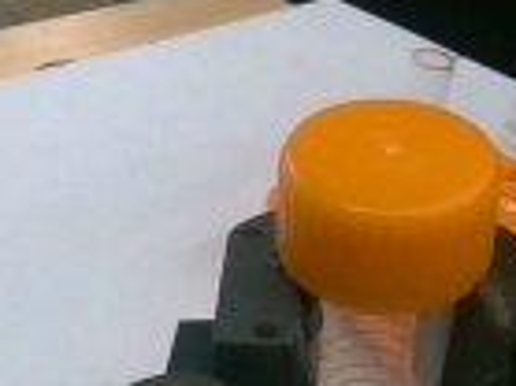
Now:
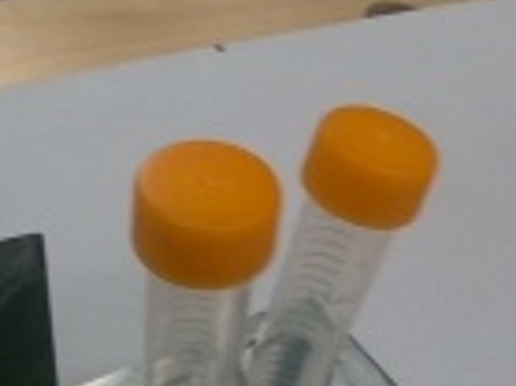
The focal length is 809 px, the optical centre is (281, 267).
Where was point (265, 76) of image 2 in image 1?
out of view
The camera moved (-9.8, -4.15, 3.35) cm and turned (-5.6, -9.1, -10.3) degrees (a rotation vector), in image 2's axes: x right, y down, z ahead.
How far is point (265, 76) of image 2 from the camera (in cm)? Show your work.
Match in image 1: out of view, so can't triangulate
Estimated depth ≈ 37.5 cm
